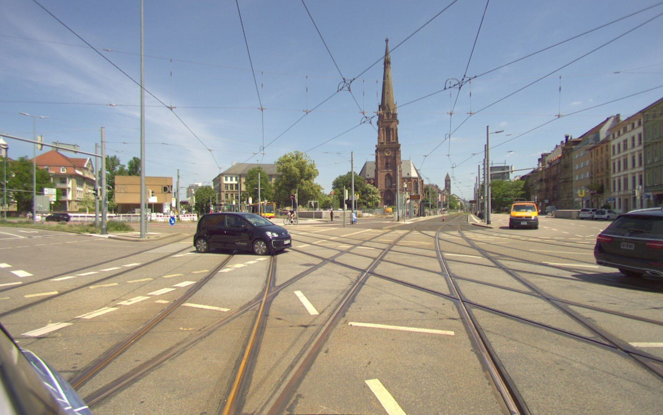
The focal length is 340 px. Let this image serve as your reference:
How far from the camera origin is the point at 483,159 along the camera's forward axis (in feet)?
127

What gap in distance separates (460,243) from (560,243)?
3.94 metres

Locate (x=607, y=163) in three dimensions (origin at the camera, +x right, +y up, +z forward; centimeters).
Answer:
(5767, 858, 7061)

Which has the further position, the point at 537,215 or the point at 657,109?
the point at 657,109

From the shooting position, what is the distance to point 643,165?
5617cm

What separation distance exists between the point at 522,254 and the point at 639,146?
6621cm

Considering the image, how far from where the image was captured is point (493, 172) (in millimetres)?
38726

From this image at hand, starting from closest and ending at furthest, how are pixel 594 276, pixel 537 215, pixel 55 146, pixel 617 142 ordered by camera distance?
pixel 594 276, pixel 55 146, pixel 537 215, pixel 617 142

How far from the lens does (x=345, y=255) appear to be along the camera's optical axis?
36.2ft

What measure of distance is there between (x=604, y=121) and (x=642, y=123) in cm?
2782

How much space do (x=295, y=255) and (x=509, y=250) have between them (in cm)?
739

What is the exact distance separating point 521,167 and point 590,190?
54031mm

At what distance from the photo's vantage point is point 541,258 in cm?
977

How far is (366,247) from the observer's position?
1321 centimetres

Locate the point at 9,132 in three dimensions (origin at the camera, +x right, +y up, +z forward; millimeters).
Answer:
(-18247, 4112, 19830)

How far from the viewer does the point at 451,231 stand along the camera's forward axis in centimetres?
2248

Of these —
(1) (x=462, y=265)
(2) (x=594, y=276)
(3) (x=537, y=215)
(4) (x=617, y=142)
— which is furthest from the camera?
(4) (x=617, y=142)

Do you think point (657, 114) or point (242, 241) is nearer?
point (242, 241)

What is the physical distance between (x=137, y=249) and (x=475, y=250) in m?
12.7

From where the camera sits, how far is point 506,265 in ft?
28.4

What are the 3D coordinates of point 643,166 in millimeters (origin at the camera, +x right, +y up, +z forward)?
(51648, 6297, 56153)

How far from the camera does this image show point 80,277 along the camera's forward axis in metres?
7.78

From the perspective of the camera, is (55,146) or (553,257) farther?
(55,146)
